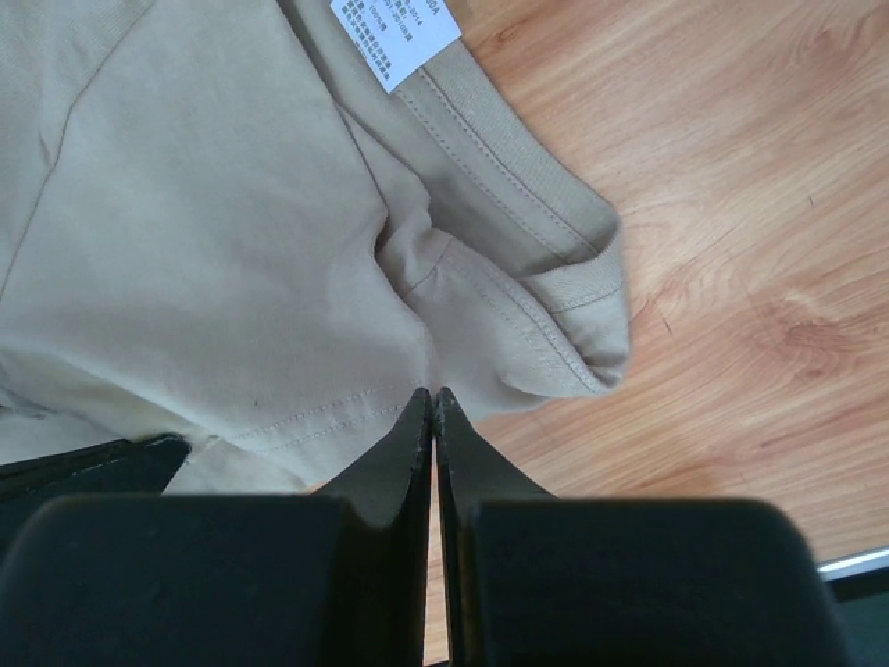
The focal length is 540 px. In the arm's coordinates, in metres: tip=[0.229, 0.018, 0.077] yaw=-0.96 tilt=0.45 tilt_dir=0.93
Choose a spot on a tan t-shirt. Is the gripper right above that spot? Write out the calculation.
Tan t-shirt: pixel (257, 243)
Going straight down, the gripper lands at: (456, 327)
Gap right in the picture ≈ -0.074 m
Gap up in the picture ≈ 0.027 m
Picture right, in the arm's axes = (cos(yaw), sin(yaw)) = (cos(-0.96), sin(-0.96)) = (0.574, -0.819)
Picture up, in the arm's axes = (-sin(yaw), cos(yaw)) = (0.819, 0.574)
Move = gap right × picture right + gap up × picture up = -0.074 × (0.574, -0.819) + 0.027 × (0.819, 0.574) = (-0.020, 0.076) m
New position = tip + move = (0.229, 0.018) + (-0.020, 0.076) = (0.209, 0.094) m
Distance to move = √((-0.020)² + 0.076²) = 0.079 m
Lined up (within 0.02 m)? 0.079 ≥ 0.02, so no
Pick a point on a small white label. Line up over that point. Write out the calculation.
Small white label: pixel (396, 34)
Going straight down, the gripper lands at: (456, 327)
Gap right in the picture ≈ -0.019 m
Gap up in the picture ≈ 0.094 m
Picture right, in the arm's axes = (cos(yaw), sin(yaw)) = (cos(-0.96), sin(-0.96)) = (0.574, -0.819)
Picture up, in the arm's axes = (-sin(yaw), cos(yaw)) = (0.819, 0.574)
Move = gap right × picture right + gap up × picture up = -0.019 × (0.574, -0.819) + 0.094 × (0.819, 0.574) = (0.066, 0.070) m
New position = tip + move = (0.229, 0.018) + (0.066, 0.070) = (0.295, 0.088) m
Distance to move = √(0.066² + 0.070²) = 0.096 m
Lined up to begin with (within 0.02 m)? 0.096 ≥ 0.02, so no
